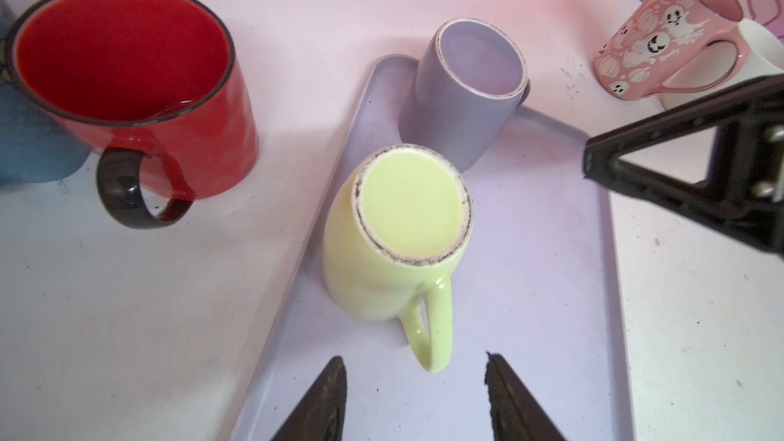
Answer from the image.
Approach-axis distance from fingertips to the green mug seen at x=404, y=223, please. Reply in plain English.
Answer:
Approx. 0.05 m.
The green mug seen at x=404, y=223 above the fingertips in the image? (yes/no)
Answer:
Yes.
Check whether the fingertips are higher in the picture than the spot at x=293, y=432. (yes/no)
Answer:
Yes.
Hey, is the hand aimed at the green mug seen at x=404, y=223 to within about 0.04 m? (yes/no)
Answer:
Yes.
